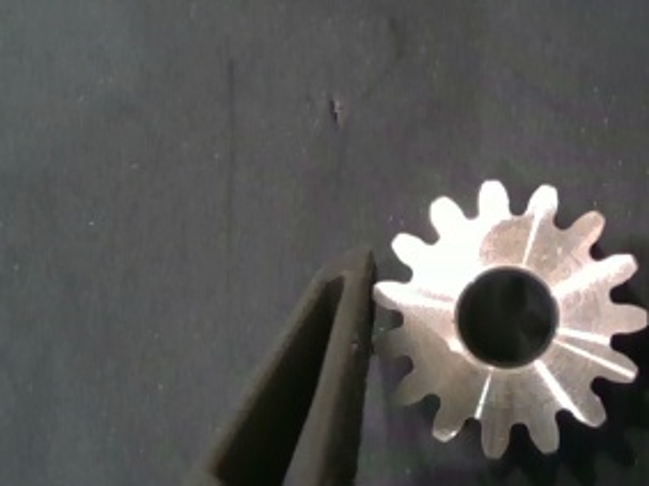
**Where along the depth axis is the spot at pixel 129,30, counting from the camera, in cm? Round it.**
16 cm

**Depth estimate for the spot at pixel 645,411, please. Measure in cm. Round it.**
13 cm

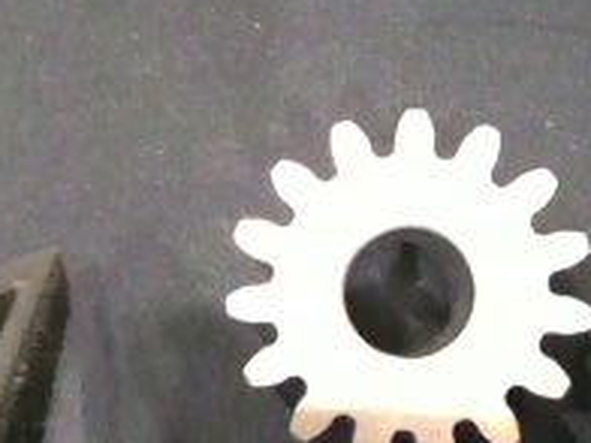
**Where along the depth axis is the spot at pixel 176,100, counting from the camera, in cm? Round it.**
14 cm

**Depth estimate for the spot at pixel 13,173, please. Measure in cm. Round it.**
14 cm

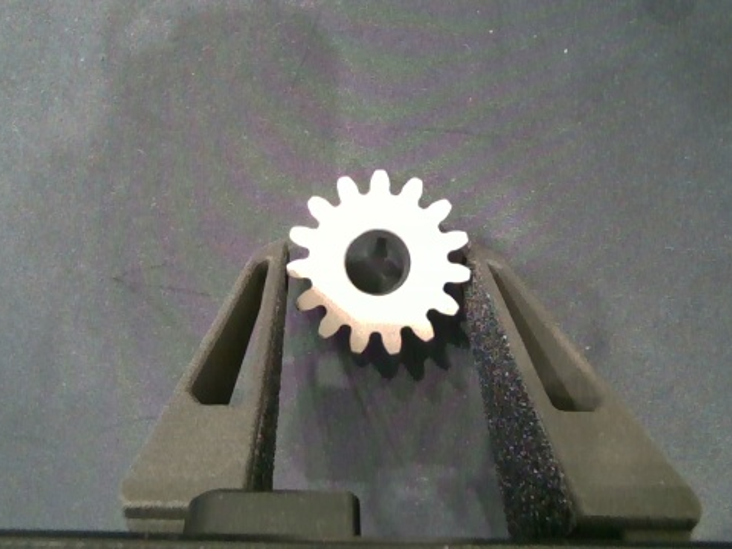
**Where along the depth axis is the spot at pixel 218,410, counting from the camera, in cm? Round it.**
7 cm

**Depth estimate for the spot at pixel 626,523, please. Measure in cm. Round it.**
7 cm

